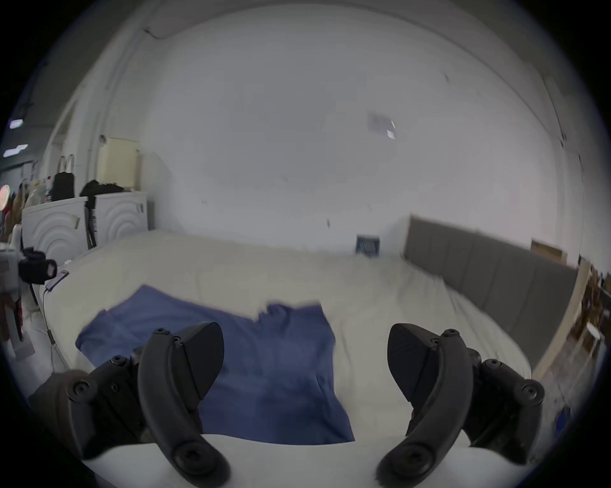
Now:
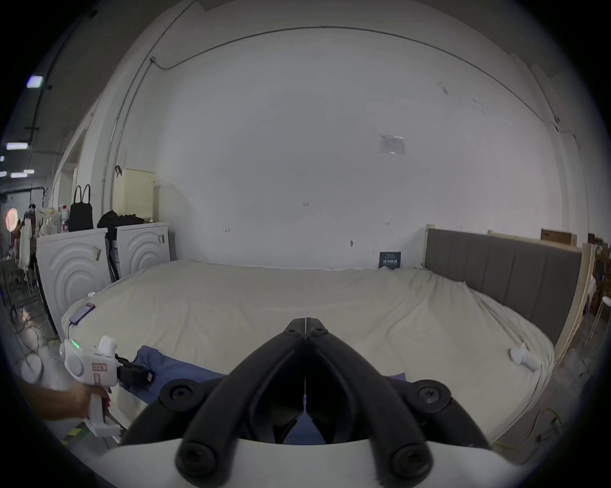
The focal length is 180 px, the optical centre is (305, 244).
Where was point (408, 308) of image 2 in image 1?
[373, 298]
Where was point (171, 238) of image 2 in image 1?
[150, 208]
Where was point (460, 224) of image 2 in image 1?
[447, 219]
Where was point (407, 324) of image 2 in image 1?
[367, 316]
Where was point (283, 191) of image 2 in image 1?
[263, 164]
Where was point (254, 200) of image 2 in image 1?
[233, 172]
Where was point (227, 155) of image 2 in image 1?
[211, 126]
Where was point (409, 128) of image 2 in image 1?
[404, 113]
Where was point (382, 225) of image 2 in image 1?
[363, 208]
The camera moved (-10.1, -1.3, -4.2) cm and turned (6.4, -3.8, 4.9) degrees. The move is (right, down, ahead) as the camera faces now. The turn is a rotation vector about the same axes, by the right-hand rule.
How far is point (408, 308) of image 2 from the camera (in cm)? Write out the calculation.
Match in image 1: (373, 298)
Lens distortion: too large to triangulate
Depth by eye ≈ 60.8 cm
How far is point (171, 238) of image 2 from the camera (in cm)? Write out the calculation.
Match in image 1: (150, 208)
Lens distortion: too large to triangulate
Depth by eye ≈ 148.8 cm
